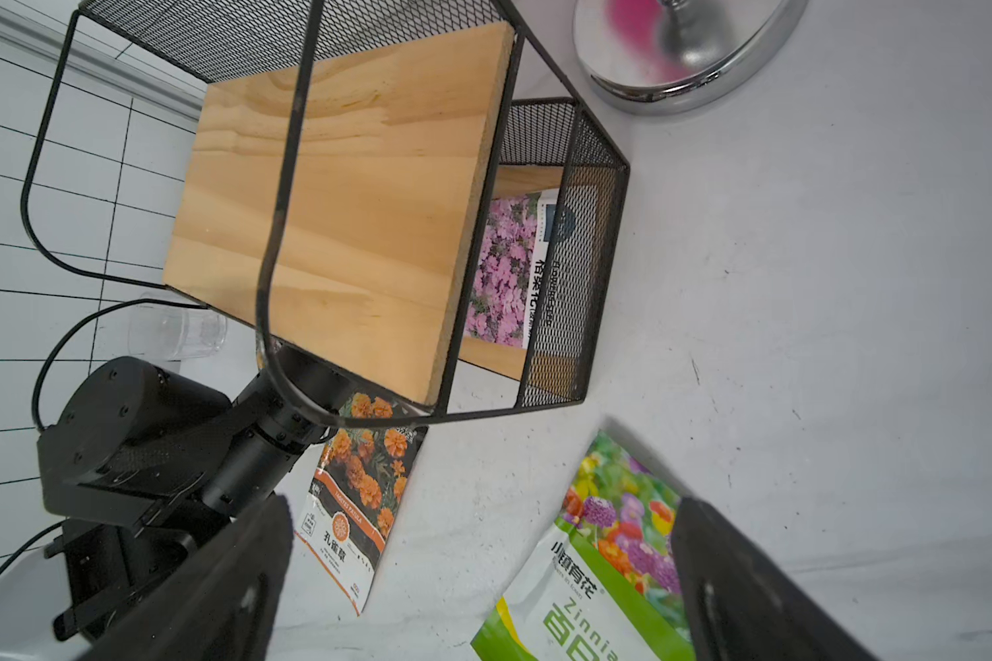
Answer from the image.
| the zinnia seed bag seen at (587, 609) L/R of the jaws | right |
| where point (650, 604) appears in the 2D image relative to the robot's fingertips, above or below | below |
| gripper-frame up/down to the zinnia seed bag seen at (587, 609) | down by 21.5 centimetres |
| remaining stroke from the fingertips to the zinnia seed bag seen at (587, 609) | 10.0 centimetres |
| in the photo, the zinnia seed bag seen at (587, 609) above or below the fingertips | below |
